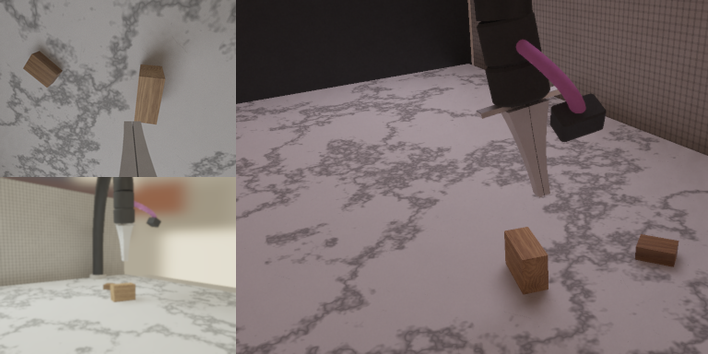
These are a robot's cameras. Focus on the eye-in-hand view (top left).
proximity winner the block located at (x=149, y=93) vs pixel (x=61, y=54): block located at (x=149, y=93)
pixel (x=222, y=120) z distance from camera (millimeters): 255
pixel (x=157, y=47) depth (millimeters): 221
pixel (x=10, y=132) distance from lens (millimeters): 359
real distance pixel (x=4, y=29) to the block located at (x=149, y=93) (millimeters): 248
3D distance between pixel (x=61, y=54) and pixel (x=157, y=47) (millimeters): 151
viewer distance to pixel (x=208, y=126) (millimeters): 264
camera-to-pixel (x=4, y=29) distance (millimeters): 248
